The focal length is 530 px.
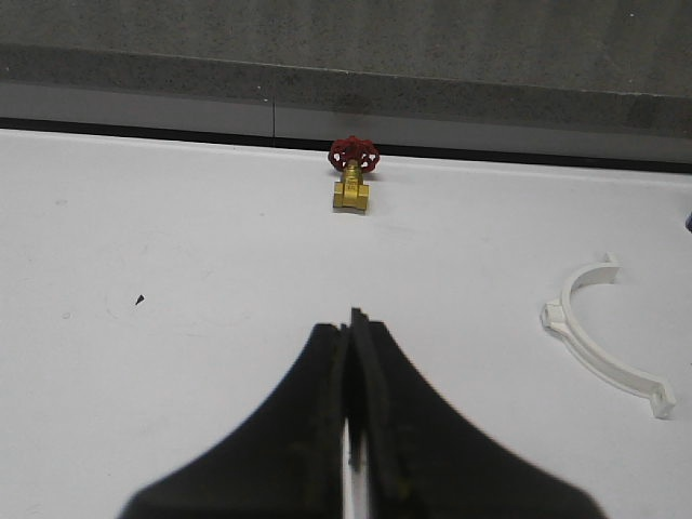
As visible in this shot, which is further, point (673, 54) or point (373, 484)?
point (673, 54)

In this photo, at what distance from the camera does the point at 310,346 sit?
0.111 meters

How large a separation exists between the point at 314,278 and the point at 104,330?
16.2cm

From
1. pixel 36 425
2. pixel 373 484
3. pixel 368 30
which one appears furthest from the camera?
pixel 368 30

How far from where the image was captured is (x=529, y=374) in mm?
389

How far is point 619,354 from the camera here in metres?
0.409

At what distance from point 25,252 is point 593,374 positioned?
457 millimetres

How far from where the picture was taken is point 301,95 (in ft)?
1.811

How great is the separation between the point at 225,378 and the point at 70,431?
3.79 inches

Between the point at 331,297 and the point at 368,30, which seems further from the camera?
the point at 368,30

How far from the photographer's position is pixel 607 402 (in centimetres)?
37.5

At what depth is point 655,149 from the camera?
0.606 meters

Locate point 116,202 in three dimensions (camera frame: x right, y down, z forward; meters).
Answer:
(-0.215, -0.031, 0.497)

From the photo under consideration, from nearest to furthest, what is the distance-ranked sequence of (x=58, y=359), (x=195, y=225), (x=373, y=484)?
(x=373, y=484), (x=58, y=359), (x=195, y=225)

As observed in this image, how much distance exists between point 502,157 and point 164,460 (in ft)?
1.526

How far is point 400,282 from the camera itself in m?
0.449

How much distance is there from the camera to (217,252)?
0.459 m

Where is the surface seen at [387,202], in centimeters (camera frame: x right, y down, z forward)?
(4.1, -3.3, 53.1)

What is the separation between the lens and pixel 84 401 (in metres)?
0.345

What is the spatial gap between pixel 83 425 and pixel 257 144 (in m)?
0.348

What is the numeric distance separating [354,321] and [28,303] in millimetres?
365

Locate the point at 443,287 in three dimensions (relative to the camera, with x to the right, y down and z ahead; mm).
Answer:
(82, 44, 449)

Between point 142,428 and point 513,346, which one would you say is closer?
point 142,428
